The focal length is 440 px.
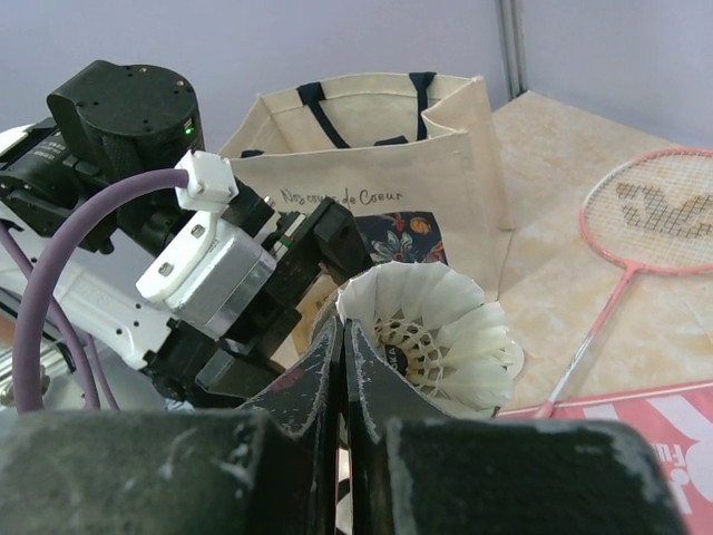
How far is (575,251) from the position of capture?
579mm

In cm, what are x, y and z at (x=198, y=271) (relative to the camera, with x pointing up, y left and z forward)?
(0.0, 6.1, 16.8)

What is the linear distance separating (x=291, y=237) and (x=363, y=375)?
14.7 centimetres

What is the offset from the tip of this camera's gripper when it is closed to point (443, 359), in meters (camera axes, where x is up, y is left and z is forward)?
(-0.014, -0.038, 0.021)

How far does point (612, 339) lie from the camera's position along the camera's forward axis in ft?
1.59

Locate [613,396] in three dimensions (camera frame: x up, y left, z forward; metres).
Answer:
(-0.127, -0.261, 0.438)

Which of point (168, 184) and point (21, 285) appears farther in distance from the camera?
point (21, 285)

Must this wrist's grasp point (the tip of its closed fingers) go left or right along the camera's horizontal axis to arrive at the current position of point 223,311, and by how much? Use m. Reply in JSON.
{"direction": "left", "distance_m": 0.049}

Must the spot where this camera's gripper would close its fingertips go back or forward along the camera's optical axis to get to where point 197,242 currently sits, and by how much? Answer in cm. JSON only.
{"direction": "forward", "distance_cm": 2.4}

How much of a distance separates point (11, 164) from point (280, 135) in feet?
1.36

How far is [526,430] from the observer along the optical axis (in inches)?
1.33

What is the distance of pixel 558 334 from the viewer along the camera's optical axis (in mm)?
511

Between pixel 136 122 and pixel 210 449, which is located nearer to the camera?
pixel 210 449

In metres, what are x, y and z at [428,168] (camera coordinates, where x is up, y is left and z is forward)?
(0.104, -0.073, 0.443)

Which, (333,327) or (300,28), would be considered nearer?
(333,327)

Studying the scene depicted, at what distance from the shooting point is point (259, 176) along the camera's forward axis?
1.817ft

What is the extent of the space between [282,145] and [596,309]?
48.2 centimetres

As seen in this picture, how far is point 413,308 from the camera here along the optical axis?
0.17 meters

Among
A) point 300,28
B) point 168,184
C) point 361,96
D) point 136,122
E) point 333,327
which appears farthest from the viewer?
point 300,28

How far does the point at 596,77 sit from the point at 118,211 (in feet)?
2.54

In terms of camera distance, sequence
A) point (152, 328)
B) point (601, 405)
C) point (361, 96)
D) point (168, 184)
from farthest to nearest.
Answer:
point (361, 96) > point (152, 328) > point (601, 405) > point (168, 184)

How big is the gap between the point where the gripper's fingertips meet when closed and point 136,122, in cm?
14.8

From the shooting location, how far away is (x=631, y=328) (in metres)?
0.49

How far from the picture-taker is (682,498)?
1.194 ft

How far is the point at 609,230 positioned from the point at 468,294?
514mm

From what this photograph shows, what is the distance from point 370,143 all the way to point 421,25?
0.30 metres

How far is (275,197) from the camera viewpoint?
587mm
